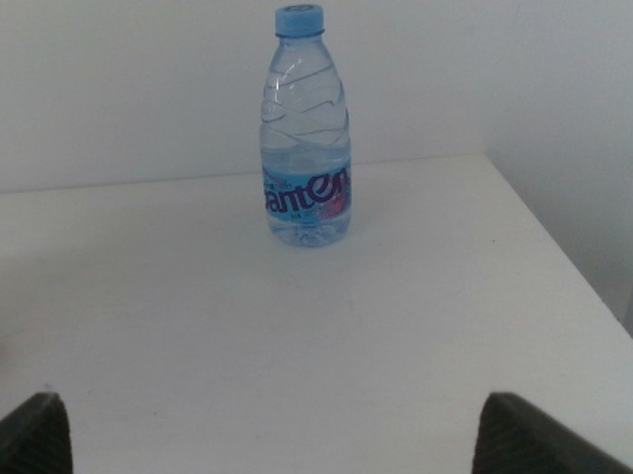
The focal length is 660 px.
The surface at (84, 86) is 95 mm above the work surface.
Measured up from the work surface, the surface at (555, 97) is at 49 mm.
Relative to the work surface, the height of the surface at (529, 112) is 37 mm.
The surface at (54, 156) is 32 mm above the work surface.
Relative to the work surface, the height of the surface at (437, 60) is 91 mm.
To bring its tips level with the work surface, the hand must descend 157 mm.
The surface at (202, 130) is 46 mm above the work surface.
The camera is 244 mm above the work surface.
